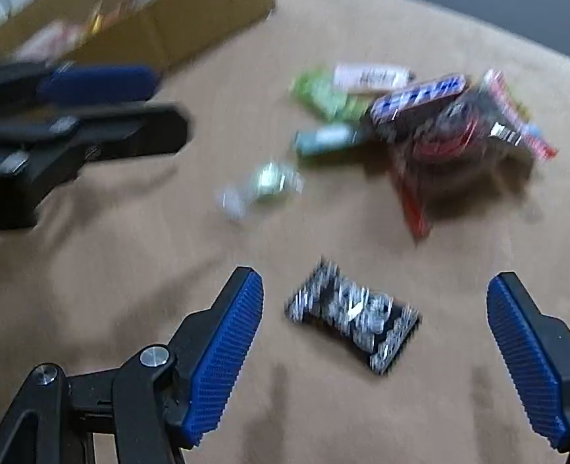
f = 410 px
Measure the straight-line distance from point (337, 46) to the black-and-white packet located at (352, 316).
=> 18.3 cm
Measure the straight-line distance from point (147, 85) to point (482, 57).
=> 20.7 cm
Measure the straight-line distance from point (424, 186) to point (411, 140).
=> 2.1 cm
Measure the straight-line distance from point (307, 45) to point (40, 219).
=> 21.5 cm
Along the viewing direction, how far away is point (337, 46)?
=> 25.1 cm
What's the camera's distance to point (40, 219)?
=> 22.9 cm
Does point (482, 57) lie farther from the camera than the black-and-white packet located at (352, 316)? Return a boolean.
=> True
